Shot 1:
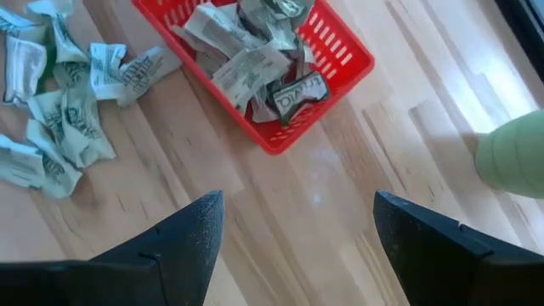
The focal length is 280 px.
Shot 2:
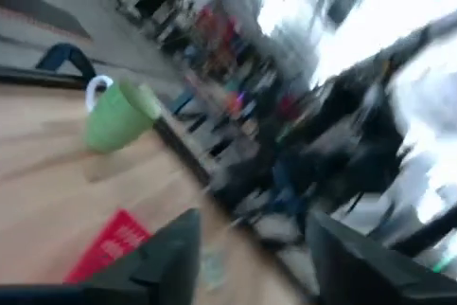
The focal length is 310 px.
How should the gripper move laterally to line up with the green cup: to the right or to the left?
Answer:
left
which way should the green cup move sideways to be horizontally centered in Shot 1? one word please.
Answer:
left
